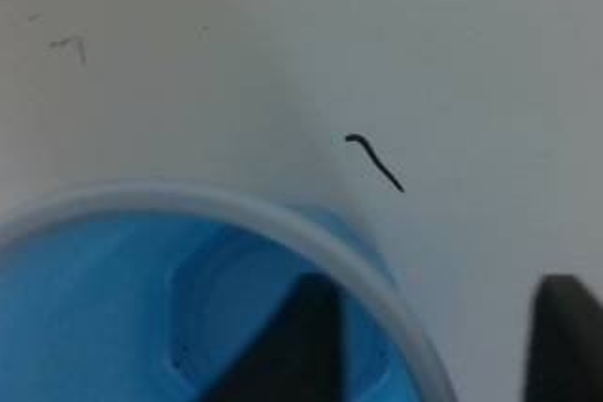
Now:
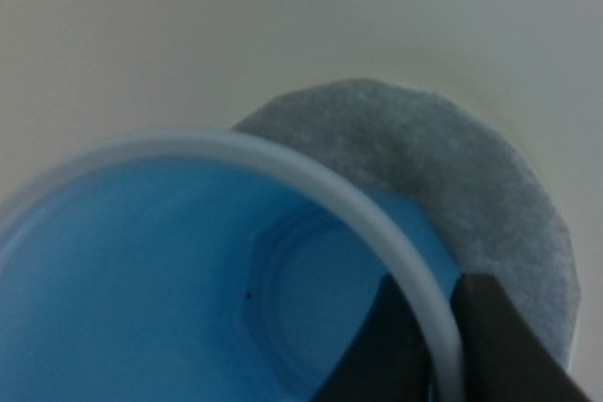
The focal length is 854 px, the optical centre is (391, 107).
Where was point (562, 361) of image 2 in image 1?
on the gripper
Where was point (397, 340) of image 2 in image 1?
on the gripper
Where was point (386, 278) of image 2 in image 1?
on the gripper
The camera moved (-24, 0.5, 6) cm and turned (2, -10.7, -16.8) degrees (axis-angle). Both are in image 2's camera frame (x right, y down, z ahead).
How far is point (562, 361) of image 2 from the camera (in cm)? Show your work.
Same point in image 1: it moves with the camera, so can't triangulate
Depth ~ 9.0 cm
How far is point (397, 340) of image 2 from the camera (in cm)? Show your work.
Same point in image 1: it moves with the camera, so can't triangulate
Depth ~ 9.7 cm
